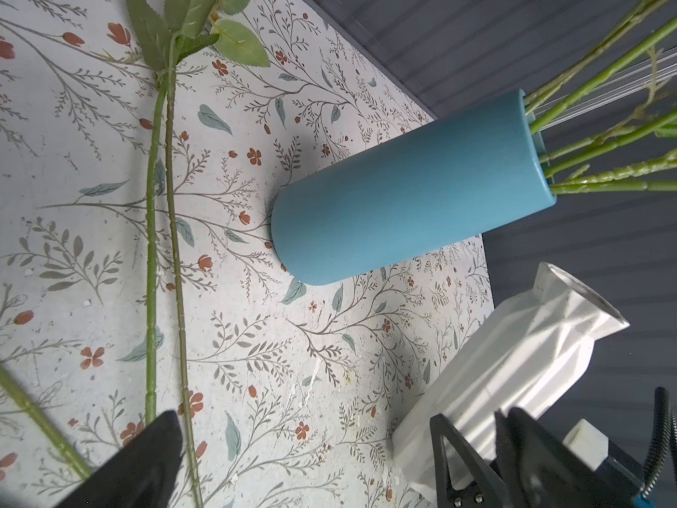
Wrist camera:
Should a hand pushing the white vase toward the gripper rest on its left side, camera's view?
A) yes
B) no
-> B
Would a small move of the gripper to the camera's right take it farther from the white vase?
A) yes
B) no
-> B
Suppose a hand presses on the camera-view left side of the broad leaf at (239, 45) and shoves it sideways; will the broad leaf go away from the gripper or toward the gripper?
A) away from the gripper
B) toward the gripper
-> B
